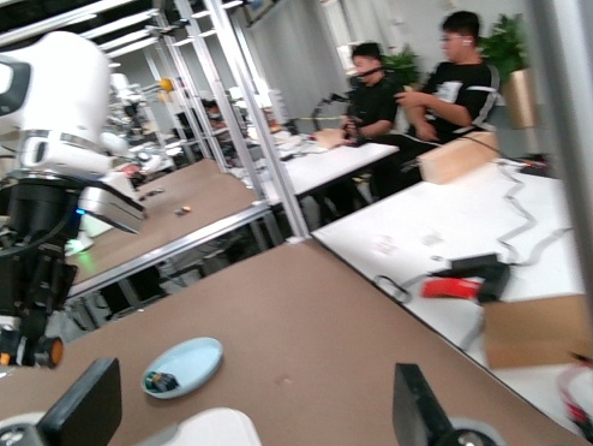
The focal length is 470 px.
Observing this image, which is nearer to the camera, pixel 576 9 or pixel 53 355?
pixel 576 9

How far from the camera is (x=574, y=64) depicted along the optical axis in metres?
0.273

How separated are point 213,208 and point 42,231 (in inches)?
75.78

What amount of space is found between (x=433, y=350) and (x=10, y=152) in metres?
0.719

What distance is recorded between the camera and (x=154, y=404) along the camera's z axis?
97.1 cm

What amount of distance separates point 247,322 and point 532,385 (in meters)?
0.660

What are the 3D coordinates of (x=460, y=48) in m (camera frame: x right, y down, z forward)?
(0.960, -1.021, 2.676)

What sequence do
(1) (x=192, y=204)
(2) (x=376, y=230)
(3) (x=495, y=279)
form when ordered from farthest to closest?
(1) (x=192, y=204) → (2) (x=376, y=230) → (3) (x=495, y=279)

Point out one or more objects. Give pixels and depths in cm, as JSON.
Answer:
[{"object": "switch", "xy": [27, 354], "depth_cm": 47.5}]

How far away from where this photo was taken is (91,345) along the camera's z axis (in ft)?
4.445

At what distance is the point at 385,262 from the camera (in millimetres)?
1187

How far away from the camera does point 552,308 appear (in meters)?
0.730

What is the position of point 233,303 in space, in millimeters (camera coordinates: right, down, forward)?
(-173, 219, 1283)

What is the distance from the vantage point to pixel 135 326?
138.3 centimetres

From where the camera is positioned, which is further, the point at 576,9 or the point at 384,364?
the point at 384,364

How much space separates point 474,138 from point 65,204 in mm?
1407

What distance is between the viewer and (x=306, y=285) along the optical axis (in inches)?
48.22

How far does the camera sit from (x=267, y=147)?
4.683 feet
